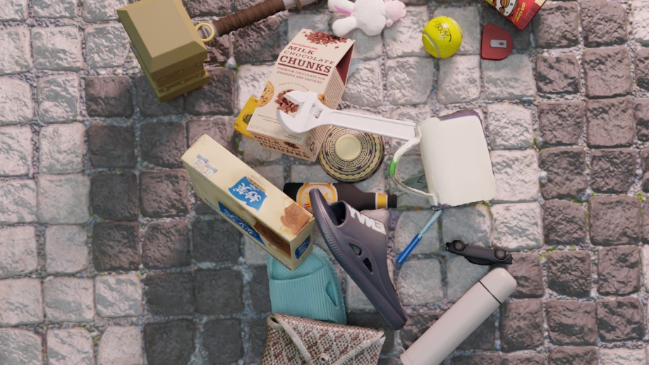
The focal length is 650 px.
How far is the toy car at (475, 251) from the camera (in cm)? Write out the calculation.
Edges: (446, 247), (512, 260)
True span ≈ 11.1 cm
Apparent span = √((512 - 446)² + (260 - 247)²) = 67 px
Depth = focal length × true span / apparent span = 650 × 11.1 / 67 = 107.7 cm
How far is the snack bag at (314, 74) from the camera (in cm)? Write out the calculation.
Edges: (325, 33), (278, 151)
True span ≈ 20.2 cm
Apparent span = √((325 - 278)² + (151 - 33)²) = 127 px
Depth = focal length × true span / apparent span = 650 × 20.2 / 127 = 103.4 cm
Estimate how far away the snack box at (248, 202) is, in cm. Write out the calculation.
Edges: (184, 152), (312, 250)
True span ≈ 24.5 cm
Apparent span = √((312 - 184)² + (250 - 152)²) = 161 px
Depth = focal length × true span / apparent span = 650 × 24.5 / 161 = 98.9 cm
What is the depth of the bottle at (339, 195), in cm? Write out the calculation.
Edges: (286, 194), (397, 195)
True span ≈ 18.0 cm
Apparent span = √((397 - 286)² + (195 - 194)²) = 111 px
Depth = focal length × true span / apparent span = 650 × 18.0 / 111 = 105.4 cm
